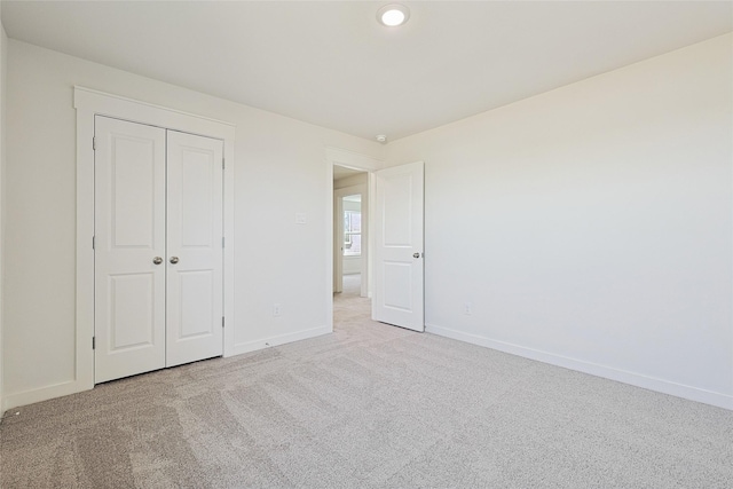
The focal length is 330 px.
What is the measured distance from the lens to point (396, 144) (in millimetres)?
4320

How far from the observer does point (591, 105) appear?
2.67m

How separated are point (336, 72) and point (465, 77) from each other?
3.42 feet

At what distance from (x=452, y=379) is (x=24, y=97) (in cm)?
362

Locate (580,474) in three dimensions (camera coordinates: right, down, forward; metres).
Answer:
(1.01, 1.09, 1.54)

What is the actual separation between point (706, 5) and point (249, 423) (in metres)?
3.58

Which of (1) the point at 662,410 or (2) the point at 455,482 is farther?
(1) the point at 662,410

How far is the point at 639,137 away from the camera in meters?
2.45

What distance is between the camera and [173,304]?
2803 mm

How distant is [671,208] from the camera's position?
7.62ft

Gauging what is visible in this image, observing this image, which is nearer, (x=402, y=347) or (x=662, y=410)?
(x=662, y=410)

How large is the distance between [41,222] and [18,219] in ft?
0.35

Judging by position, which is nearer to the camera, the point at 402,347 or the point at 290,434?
the point at 290,434

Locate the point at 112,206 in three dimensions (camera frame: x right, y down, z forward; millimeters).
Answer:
(-1944, -290, 2496)

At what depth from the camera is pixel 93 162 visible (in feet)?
7.86

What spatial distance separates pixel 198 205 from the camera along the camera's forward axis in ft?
9.55

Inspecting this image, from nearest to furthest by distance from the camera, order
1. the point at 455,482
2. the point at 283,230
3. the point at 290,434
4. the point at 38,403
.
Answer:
the point at 455,482 < the point at 290,434 < the point at 38,403 < the point at 283,230

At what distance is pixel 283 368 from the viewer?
2.81 meters

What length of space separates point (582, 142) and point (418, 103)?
1.46 meters

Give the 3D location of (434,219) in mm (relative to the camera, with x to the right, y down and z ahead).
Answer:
(814, -301, 3891)

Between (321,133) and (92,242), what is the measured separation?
240cm

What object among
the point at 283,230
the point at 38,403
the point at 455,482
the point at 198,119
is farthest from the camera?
the point at 283,230

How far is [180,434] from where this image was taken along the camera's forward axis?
184 centimetres
